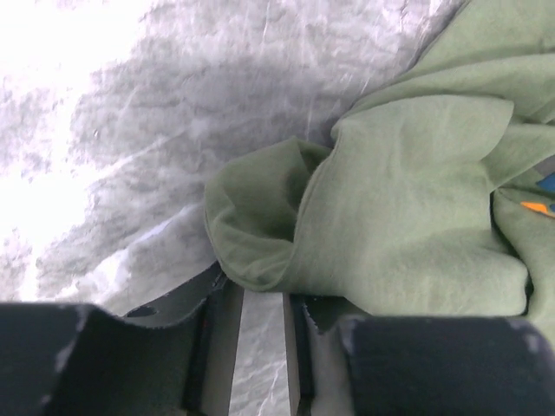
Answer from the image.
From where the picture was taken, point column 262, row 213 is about 13.0 centimetres away.
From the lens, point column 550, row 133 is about 15.0 centimetres away.
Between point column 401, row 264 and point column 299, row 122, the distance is 7.4 centimetres.
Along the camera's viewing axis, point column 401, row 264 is 14.2 centimetres out.
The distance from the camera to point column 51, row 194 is 12.0 centimetres.
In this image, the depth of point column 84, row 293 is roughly 13.5 centimetres.
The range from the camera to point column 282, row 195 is 13.0 centimetres.
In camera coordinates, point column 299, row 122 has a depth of 14.3 centimetres.
